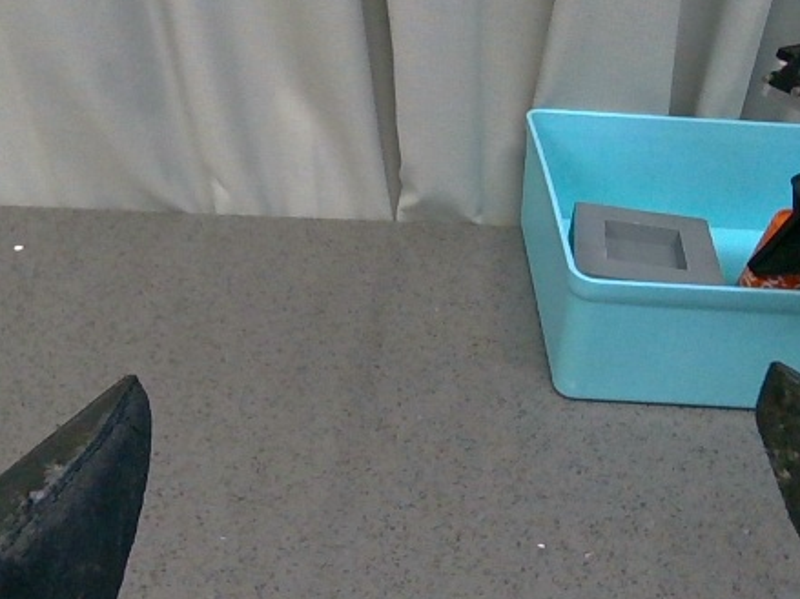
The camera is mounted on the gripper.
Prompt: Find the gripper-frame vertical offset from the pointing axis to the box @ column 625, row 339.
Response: down by 7.4in

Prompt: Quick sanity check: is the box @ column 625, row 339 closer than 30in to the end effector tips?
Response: yes

